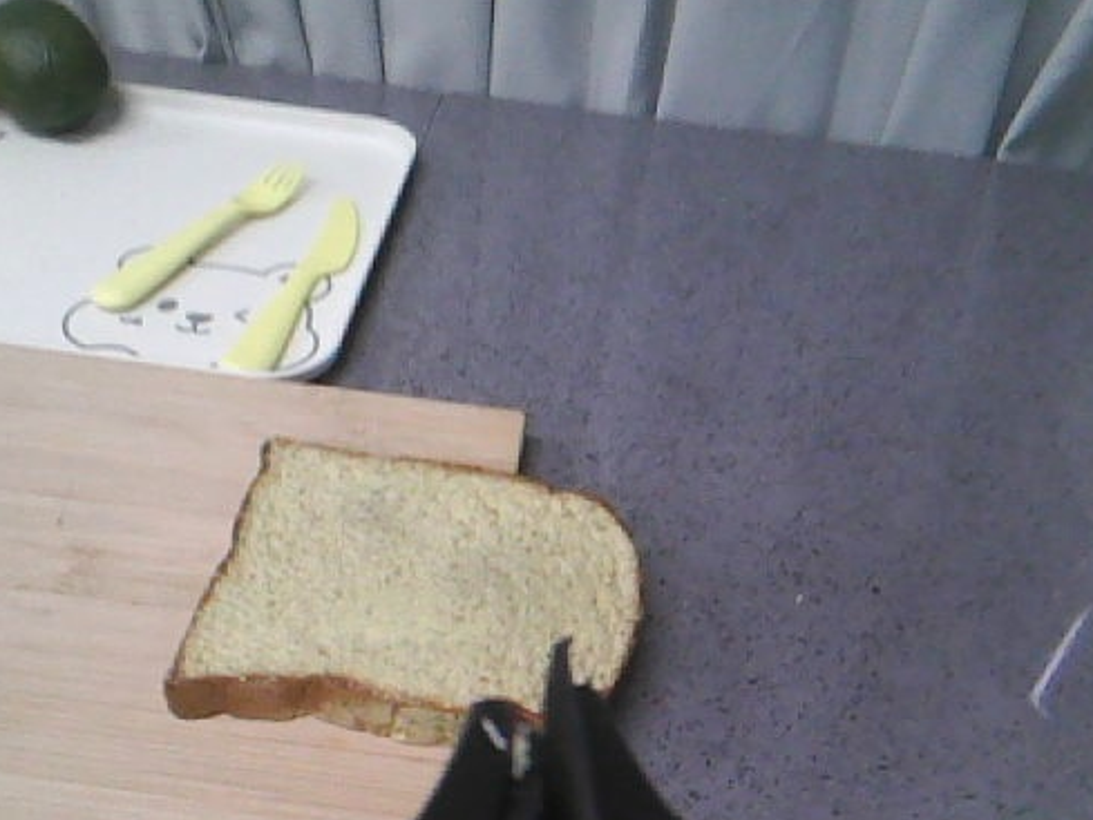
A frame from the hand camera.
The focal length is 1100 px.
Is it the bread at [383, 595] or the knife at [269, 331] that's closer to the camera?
the bread
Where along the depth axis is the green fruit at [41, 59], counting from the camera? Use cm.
roughly 60cm
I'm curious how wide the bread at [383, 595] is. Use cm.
roughly 14cm
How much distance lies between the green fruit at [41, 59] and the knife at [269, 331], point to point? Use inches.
roughly 9in
